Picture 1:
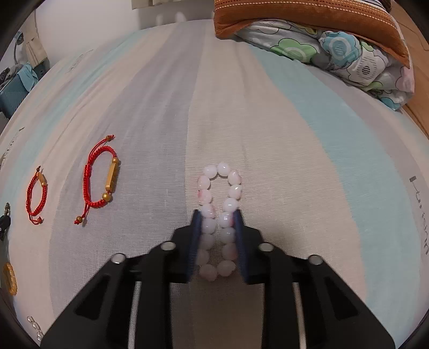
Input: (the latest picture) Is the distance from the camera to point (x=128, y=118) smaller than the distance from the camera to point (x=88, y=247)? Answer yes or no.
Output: no
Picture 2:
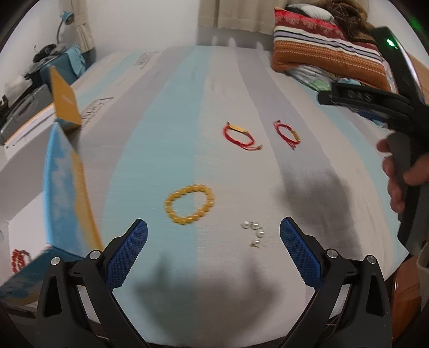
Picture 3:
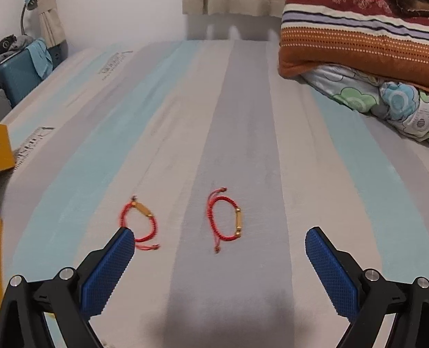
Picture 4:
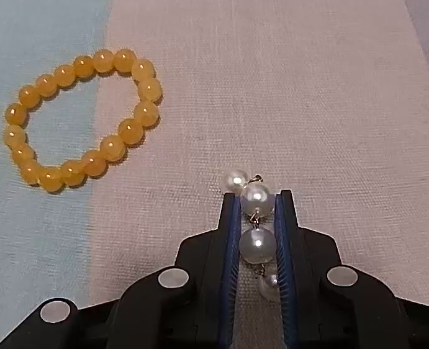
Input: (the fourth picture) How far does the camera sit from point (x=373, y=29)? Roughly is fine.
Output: 0.16 m
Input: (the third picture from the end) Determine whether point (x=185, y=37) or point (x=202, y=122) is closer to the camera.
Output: point (x=202, y=122)
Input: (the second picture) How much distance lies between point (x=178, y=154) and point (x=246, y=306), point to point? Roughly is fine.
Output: 0.27 m
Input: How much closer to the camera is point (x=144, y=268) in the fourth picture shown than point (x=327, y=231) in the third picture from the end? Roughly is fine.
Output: 0.08 m
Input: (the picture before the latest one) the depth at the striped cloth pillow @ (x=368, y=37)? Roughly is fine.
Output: 0.39 m
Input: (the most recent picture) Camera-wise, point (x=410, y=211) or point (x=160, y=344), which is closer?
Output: point (x=160, y=344)
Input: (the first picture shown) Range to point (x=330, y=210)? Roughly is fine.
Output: 0.12 m
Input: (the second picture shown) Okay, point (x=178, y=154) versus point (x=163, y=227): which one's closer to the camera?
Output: point (x=163, y=227)
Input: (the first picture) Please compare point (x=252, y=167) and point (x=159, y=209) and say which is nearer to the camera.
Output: point (x=159, y=209)
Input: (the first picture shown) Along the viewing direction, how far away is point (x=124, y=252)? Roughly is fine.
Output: 0.10 m
